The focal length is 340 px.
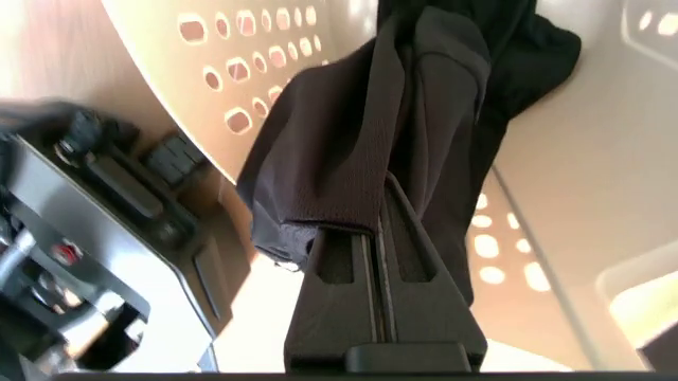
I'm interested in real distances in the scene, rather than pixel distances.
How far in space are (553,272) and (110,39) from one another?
692mm

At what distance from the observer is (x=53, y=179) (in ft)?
1.292

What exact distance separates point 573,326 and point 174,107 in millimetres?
297

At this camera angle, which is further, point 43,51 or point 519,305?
point 43,51

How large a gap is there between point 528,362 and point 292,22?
0.364 meters

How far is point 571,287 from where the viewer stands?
0.791 feet

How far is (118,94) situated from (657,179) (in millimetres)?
742

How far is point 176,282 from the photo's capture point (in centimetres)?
43.2

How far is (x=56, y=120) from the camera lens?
0.414 metres

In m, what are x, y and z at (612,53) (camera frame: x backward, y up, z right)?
(-0.346, 0.140, 0.280)

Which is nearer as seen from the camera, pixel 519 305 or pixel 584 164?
pixel 519 305

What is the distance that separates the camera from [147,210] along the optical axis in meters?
0.431

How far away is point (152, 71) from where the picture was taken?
211 millimetres

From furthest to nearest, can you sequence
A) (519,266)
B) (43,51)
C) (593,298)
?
(43,51), (519,266), (593,298)

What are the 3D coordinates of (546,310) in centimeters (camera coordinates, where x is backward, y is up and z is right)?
(-23.7, -8.4, 14.5)

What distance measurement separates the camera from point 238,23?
0.284 metres

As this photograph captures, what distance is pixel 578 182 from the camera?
0.296 meters

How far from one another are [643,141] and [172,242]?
49.9cm

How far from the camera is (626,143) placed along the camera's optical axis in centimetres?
28.3

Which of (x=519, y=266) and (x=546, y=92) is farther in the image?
(x=546, y=92)

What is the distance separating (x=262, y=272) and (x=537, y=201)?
541 millimetres

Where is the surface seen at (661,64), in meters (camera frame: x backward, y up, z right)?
(-0.289, 0.107, 0.275)

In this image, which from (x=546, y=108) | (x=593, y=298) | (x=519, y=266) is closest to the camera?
(x=593, y=298)
